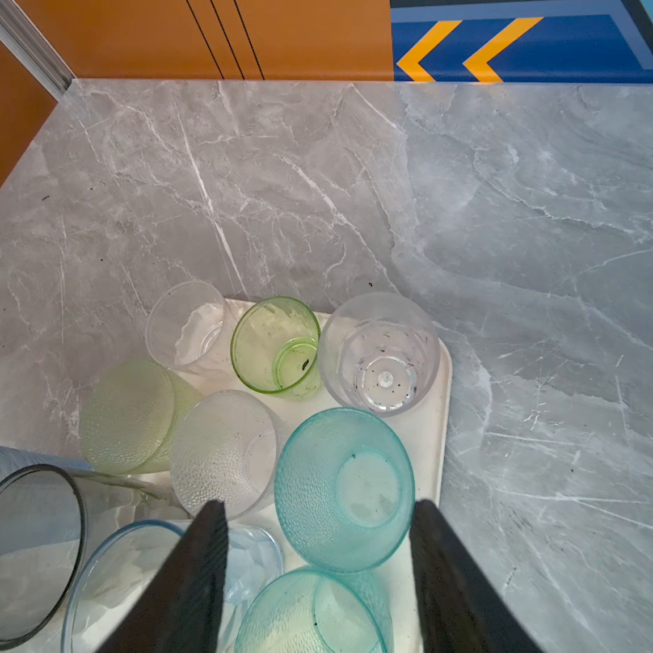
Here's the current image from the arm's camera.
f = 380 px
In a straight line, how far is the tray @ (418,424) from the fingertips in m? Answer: 0.246 m.
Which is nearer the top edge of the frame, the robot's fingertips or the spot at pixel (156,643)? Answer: The robot's fingertips.
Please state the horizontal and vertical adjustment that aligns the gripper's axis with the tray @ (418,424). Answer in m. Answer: 0.082 m to the right, then 0.144 m down.
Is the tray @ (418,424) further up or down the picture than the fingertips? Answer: Up.
